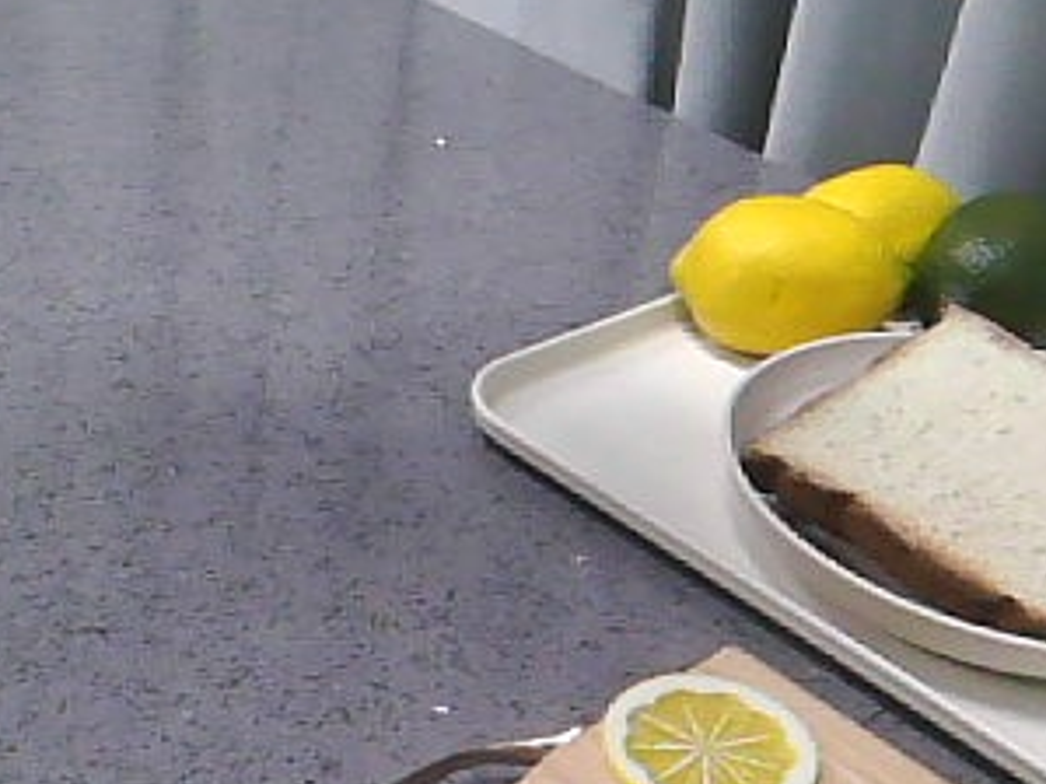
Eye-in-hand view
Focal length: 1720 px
- To centre the dimpled yellow lemon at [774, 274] in view, should the wrist camera pan right or left?
- right
- Which way should the dimpled yellow lemon slide to get farther from the centre of the photo, right or left?
- right
